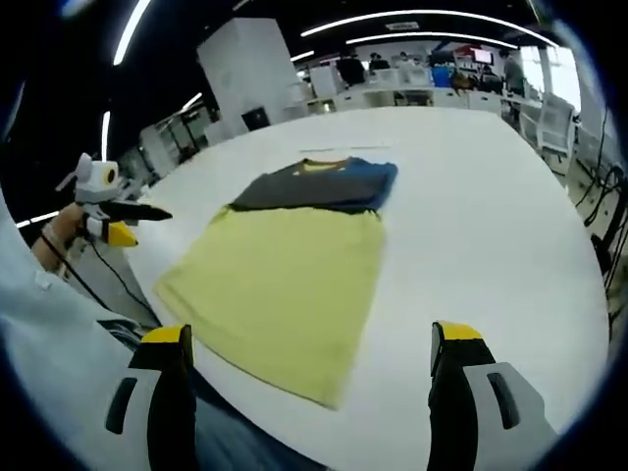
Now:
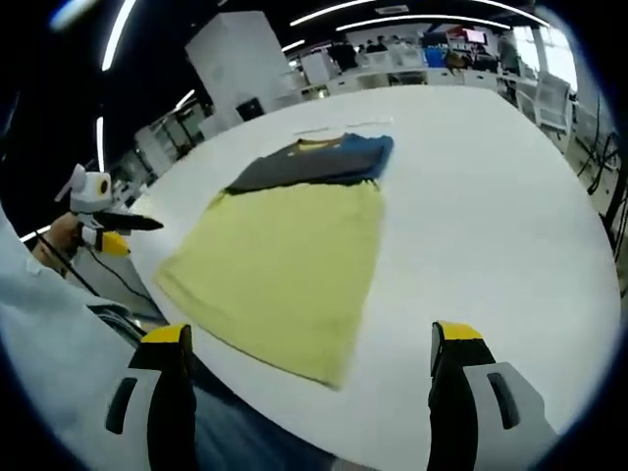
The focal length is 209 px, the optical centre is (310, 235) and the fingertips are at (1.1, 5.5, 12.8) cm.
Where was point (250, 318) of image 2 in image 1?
[252, 339]
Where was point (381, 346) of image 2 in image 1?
[377, 371]
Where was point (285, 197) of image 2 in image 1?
[288, 219]
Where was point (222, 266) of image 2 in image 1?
[225, 285]
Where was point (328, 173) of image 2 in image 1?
[331, 199]
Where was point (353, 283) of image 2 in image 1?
[353, 311]
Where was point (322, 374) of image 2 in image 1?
[320, 395]
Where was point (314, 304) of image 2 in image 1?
[315, 330]
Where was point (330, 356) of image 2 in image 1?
[329, 379]
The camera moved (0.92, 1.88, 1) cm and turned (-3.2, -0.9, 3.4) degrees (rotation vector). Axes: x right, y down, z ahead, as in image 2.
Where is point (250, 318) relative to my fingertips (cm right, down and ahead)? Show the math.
Same point in image 1: (252, 339)
Lens distortion: too large to triangulate
Depth by eye: about 19.5 cm
Right of the camera: about -6.1 cm
Down from the camera: about 8.5 cm
From the fingertips = (right, down, depth) - fingertips = (-6.1, 8.5, 19.5) - (1.1, 5.5, 12.8) = (-7.2, 3.0, 6.7) cm
Between the fingers? no
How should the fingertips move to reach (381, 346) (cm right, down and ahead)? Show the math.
Same point in image 1: (377, 371)
Lens distortion: too large to triangulate
Depth by eye: about 13.5 cm
Right of the camera: about 5.4 cm
Down from the camera: about 8.4 cm
From the fingertips = (right, down, depth) - fingertips = (5.4, 8.4, 13.5) - (1.1, 5.5, 12.8) = (4.3, 2.9, 0.7) cm
Between the fingers? no
